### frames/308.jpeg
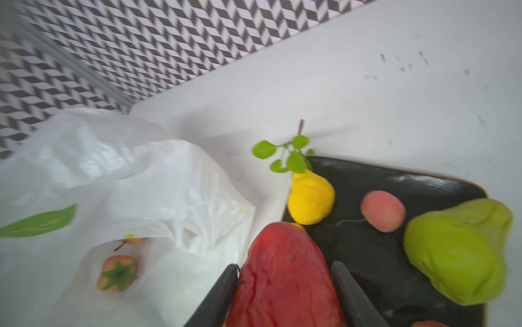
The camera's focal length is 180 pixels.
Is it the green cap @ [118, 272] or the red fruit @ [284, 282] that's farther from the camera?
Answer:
The green cap sits farther back.
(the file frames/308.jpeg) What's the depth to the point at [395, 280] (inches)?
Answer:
6.8 inches from the camera.
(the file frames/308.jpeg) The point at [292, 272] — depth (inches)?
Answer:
Somewhere near 3.0 inches.
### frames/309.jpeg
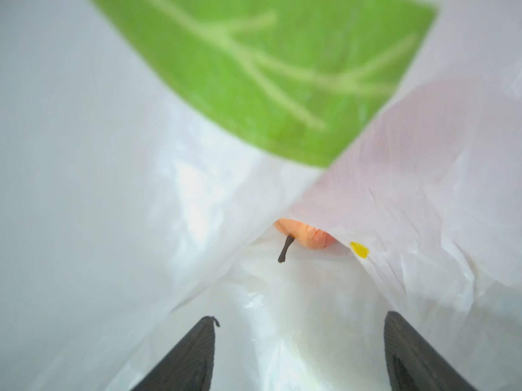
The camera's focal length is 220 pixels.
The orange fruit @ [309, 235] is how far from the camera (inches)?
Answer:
It's 6.3 inches away.
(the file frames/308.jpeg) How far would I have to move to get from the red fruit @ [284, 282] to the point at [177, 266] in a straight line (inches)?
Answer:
Best guess: 11.5 inches.
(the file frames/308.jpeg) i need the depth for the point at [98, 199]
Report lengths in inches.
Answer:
It's about 8.9 inches away.
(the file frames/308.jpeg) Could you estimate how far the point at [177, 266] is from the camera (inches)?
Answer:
11.5 inches, roughly.
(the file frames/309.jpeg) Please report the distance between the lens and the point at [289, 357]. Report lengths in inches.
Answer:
About 5.6 inches from the camera.
